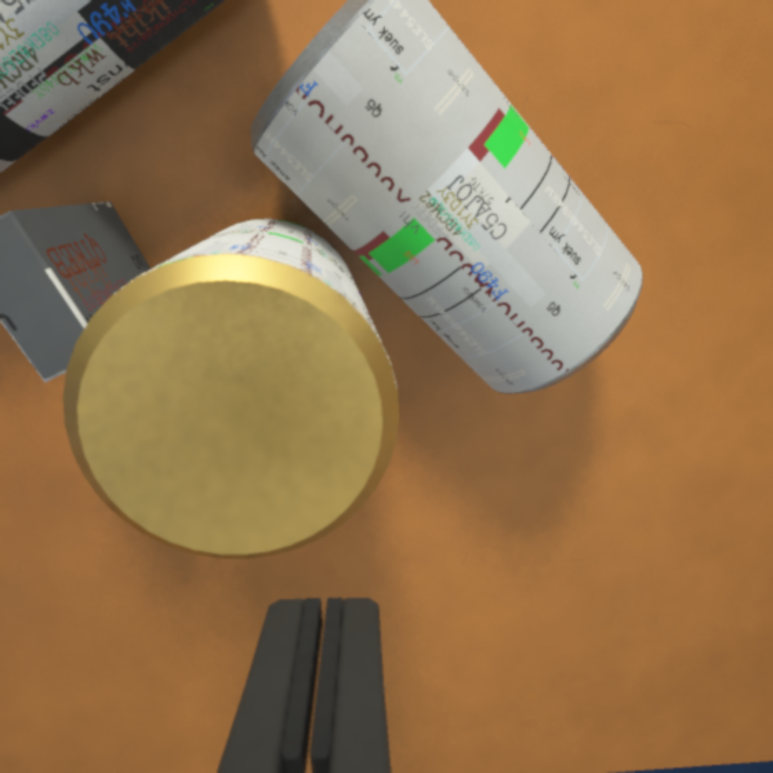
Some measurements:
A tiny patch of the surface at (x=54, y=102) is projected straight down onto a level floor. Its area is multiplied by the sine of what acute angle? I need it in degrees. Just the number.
21
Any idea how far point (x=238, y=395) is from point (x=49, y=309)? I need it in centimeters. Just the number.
6.9
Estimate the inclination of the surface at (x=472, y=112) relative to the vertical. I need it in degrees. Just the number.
60
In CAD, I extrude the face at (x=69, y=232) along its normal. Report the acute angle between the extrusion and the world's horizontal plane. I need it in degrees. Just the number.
0
